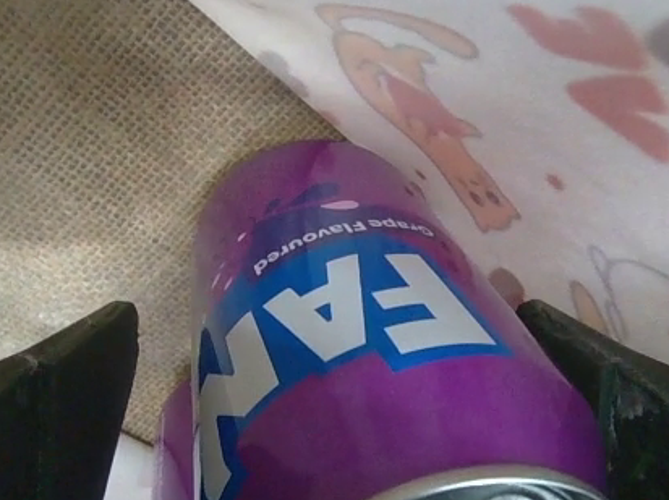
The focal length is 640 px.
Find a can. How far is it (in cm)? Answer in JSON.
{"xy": [402, 461], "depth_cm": 7.4}
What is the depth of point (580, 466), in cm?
8.0
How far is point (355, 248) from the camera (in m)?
0.11
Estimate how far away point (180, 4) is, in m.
0.14
